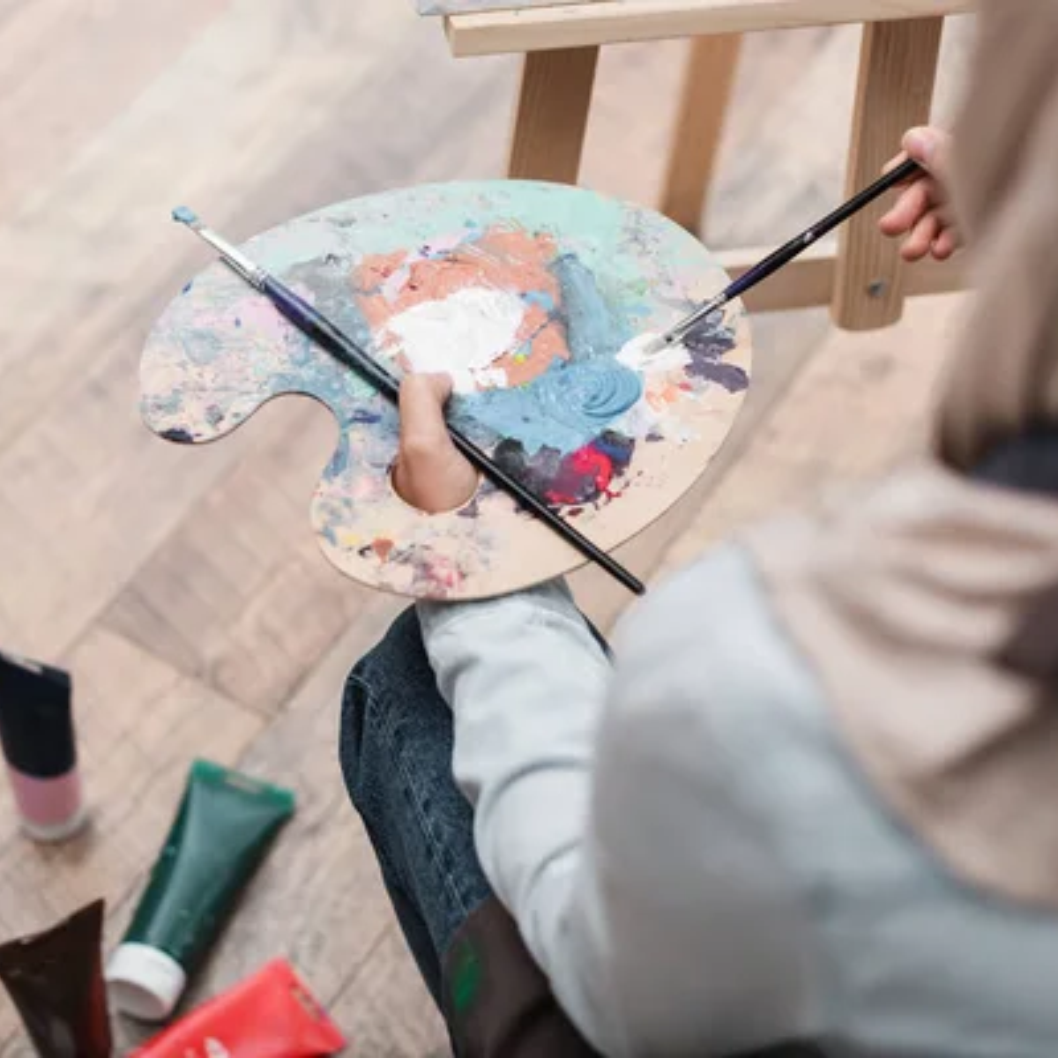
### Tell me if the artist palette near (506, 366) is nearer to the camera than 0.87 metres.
Nope

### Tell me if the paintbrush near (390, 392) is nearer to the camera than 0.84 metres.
Nope

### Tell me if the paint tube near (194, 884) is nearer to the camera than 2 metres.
Yep

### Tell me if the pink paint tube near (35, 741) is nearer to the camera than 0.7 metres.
Nope

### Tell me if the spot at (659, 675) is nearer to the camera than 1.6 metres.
Yep

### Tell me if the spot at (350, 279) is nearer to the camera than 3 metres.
Yep

